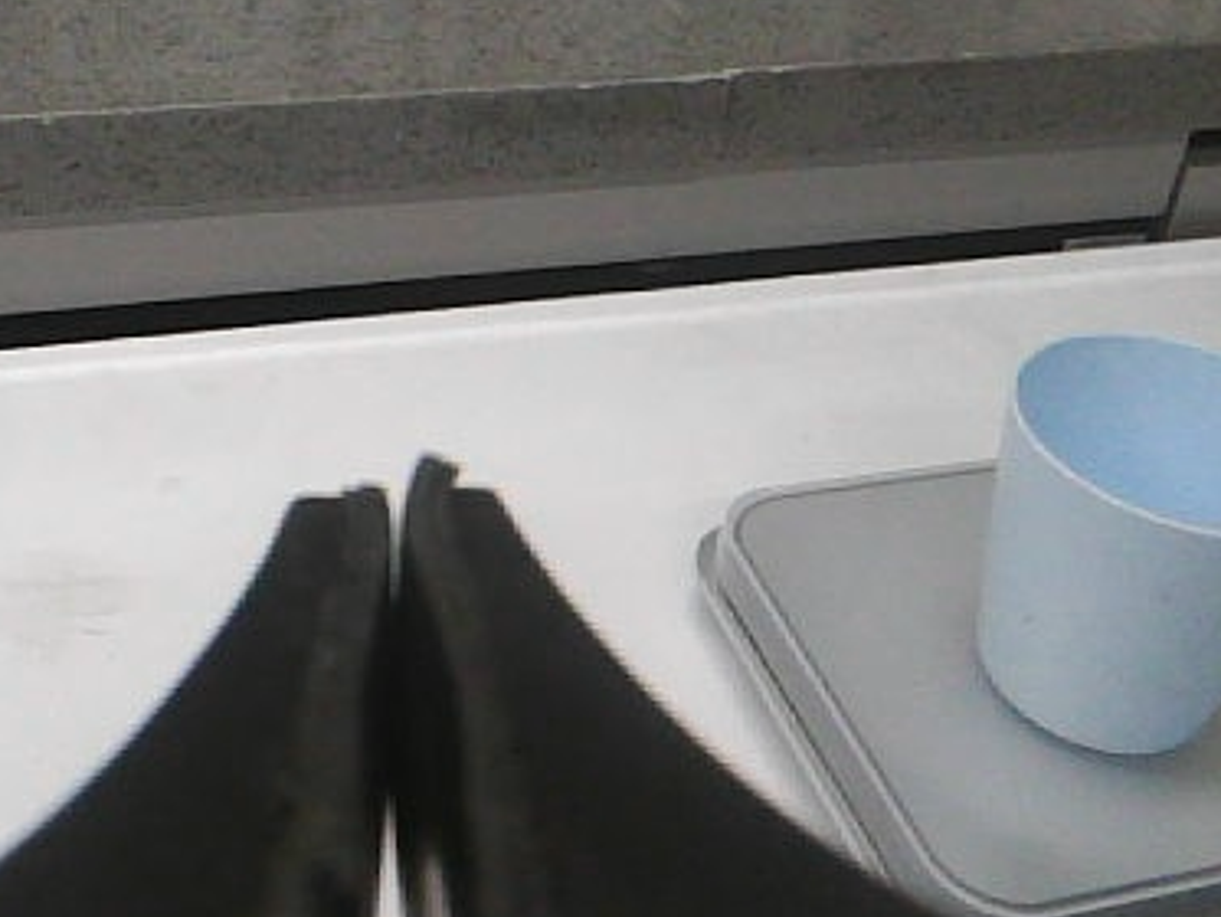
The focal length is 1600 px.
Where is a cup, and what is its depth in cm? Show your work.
Location: (1170, 486)
Edge pixels: (1106, 752), (1206, 349)
Apparent size = √((1206 - 1106)² + (752 - 349)²) = 415 px
Physical size ≈ 10.0 cm
Distance from the camera = focal length × physical size / apparent size = 1600 × 10.0 / 415 = 38.6 cm
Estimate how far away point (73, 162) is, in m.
0.545
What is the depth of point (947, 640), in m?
0.426
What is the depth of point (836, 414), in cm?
57.1
